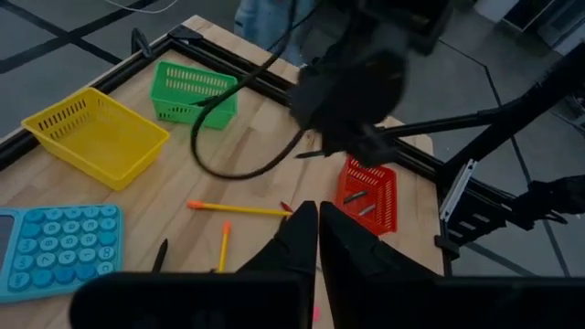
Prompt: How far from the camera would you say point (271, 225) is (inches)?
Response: 19.8in.

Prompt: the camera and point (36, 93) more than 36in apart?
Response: Yes.

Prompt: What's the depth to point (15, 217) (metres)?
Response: 0.352m.

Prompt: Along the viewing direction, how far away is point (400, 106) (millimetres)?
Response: 2700mm.

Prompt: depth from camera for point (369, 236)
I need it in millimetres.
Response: 76mm.

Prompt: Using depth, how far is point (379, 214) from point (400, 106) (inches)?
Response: 92.8in.

